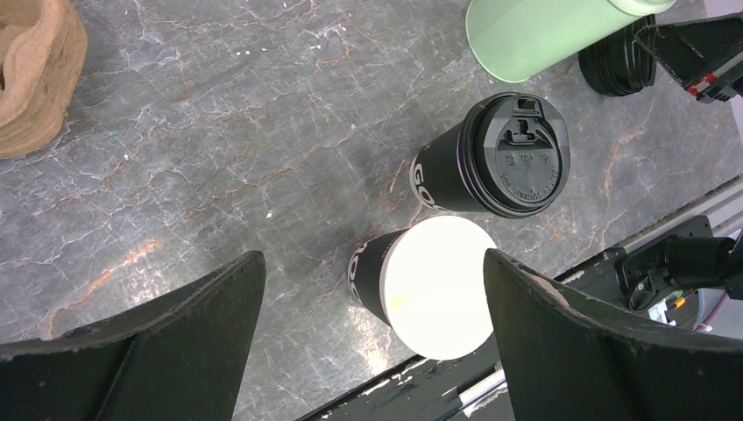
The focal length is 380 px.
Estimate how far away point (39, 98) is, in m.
0.19
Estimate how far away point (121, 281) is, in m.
0.26
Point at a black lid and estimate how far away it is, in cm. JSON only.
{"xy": [522, 149], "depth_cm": 25.8}
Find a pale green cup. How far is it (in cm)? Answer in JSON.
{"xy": [525, 32], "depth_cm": 34.0}
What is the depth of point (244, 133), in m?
0.30
